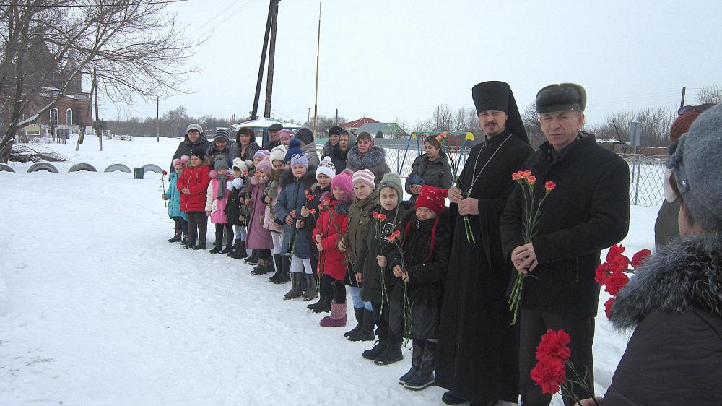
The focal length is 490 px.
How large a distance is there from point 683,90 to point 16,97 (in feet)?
140

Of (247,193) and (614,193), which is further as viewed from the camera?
(247,193)

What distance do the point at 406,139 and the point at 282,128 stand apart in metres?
26.0

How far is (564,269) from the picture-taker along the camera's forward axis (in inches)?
99.4

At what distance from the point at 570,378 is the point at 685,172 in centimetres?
171

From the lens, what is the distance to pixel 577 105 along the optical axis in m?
2.62

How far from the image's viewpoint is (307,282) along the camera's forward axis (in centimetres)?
578

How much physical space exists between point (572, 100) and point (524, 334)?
129 cm

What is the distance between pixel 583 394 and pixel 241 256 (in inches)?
239

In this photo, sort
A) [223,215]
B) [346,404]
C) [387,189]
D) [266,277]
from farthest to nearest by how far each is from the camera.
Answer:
1. [223,215]
2. [266,277]
3. [387,189]
4. [346,404]

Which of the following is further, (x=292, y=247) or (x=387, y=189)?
(x=292, y=247)

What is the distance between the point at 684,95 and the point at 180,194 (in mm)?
40939

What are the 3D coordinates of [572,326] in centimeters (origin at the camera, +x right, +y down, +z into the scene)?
(108, 63, 250)

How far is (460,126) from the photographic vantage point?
34.8 m

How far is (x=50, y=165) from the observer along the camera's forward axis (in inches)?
732

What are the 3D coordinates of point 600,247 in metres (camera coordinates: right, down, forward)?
(1.16, 0.21, 2.37)

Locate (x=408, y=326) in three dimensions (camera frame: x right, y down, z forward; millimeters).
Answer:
(349, 914, 3617)

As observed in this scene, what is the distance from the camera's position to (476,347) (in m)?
3.06

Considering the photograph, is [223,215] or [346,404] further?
[223,215]

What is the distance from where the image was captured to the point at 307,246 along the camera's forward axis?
569 centimetres

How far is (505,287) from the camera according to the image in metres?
3.11

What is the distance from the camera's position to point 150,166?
18938mm

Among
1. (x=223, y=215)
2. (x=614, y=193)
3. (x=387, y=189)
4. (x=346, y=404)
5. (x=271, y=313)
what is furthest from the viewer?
(x=223, y=215)
